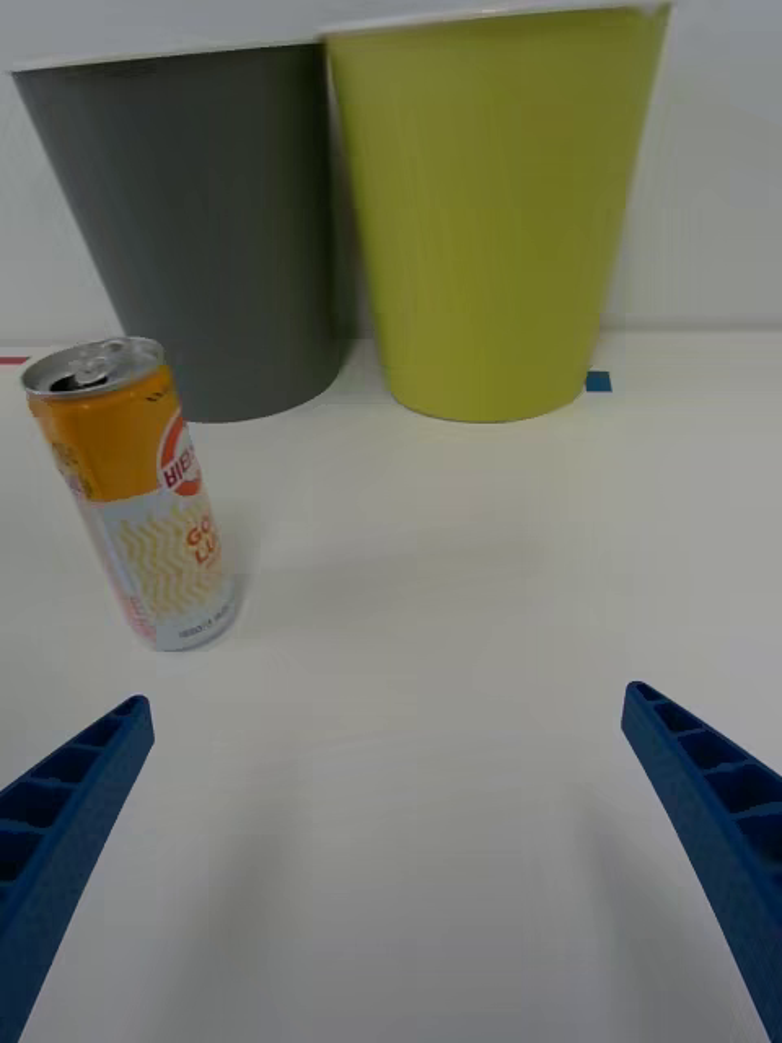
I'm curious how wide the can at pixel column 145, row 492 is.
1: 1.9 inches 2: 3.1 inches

1: 1.9 inches

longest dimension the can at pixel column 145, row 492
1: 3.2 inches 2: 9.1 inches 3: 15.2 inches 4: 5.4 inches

4: 5.4 inches

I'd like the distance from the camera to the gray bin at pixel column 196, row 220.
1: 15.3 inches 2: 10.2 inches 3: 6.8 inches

1: 15.3 inches

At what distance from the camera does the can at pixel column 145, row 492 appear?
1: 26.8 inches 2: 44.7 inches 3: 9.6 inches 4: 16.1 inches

3: 9.6 inches

